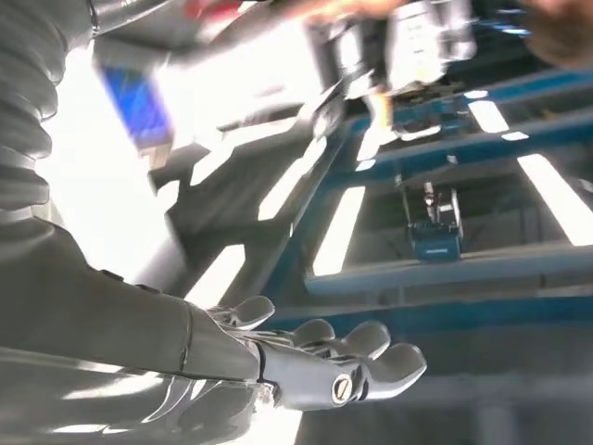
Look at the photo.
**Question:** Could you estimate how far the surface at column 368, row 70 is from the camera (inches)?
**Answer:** 72.0 inches, roughly.

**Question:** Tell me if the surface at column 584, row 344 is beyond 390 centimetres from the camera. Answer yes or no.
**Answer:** no

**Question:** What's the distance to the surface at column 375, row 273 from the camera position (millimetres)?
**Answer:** I'd estimate 2366 millimetres.

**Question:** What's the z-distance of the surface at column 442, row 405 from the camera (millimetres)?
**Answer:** About 1783 millimetres from the camera.

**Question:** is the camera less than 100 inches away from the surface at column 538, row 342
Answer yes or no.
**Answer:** yes

